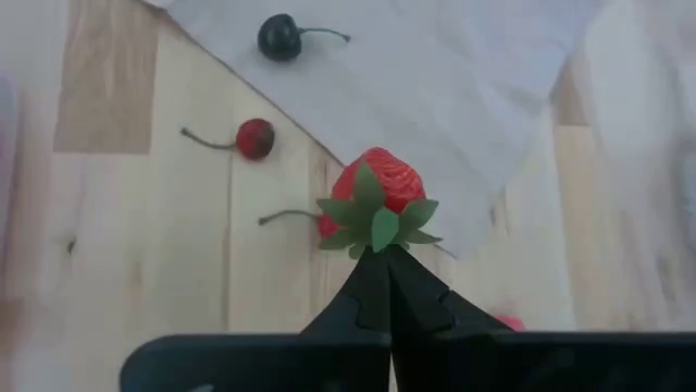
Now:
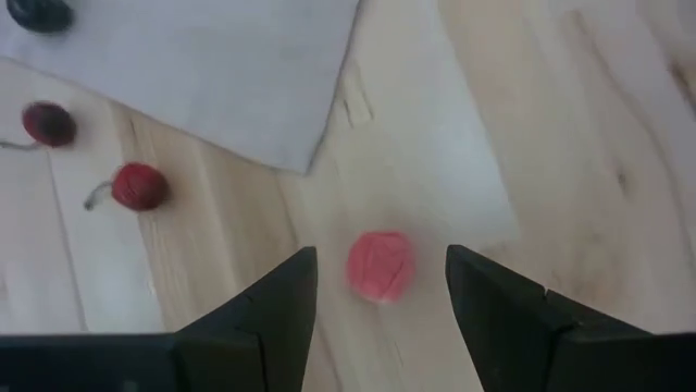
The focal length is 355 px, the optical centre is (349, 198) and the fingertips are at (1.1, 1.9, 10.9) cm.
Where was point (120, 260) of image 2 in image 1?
[281, 285]
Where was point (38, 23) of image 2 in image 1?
[276, 52]
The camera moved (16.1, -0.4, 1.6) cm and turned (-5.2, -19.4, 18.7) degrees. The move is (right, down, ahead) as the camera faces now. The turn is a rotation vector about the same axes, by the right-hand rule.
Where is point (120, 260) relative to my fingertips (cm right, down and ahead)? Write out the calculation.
In image 1: (281, 285)
Lens distortion: small
Without the rotation = (281, 285) rotated by (5.2, 19.4, -18.7) degrees = (426, 250)
Shift in x = 426 - 120 = 306 px
Pixels from centre = 426 - 349 = 77 px
Depth = (focal length * move right - pixels from centre * move ahead) / shift = (355 * 16.1 - 77 * 1.6) / 306 = (5715.5 - 123.2) / 306 = 5592.3 / 306 = 18.3 cm
Right of the camera ~ -12.0 cm
Down from the camera ~ 3.2 cm
Offset = (right, down, depth) - fingertips = (-12.0, 3.2, 18.3) - (1.1, 1.9, 10.9) = (-13.1, 1.3, 7.4) cm
Between the fingers? no
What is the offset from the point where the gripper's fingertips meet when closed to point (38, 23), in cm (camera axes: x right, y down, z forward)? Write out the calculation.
In image 1: (276, 52)
Lens distortion: small
Without the rotation = (276, 52) rotated by (5.2, 19.4, -18.7) degrees = (346, 31)
Shift in x = 346 - 38 = 308 px
Pixels from centre = 346 - 349 = -3 px
Depth = (focal length * move right - pixels from centre * move ahead) / shift = (355 * 16.1 - (-3) * 1.6) / 308 = (5715.5 - (-4.8)) / 308 = 5720.3 / 308 = 18.6 cm
Right of the camera ~ -16.5 cm
Down from the camera ~ -9.2 cm
Offset = (right, down, depth) - fingertips = (-16.5, -9.2, 18.6) - (1.1, 1.9, 10.9) = (-17.6, -11.1, 7.7) cm
Between the fingers? no
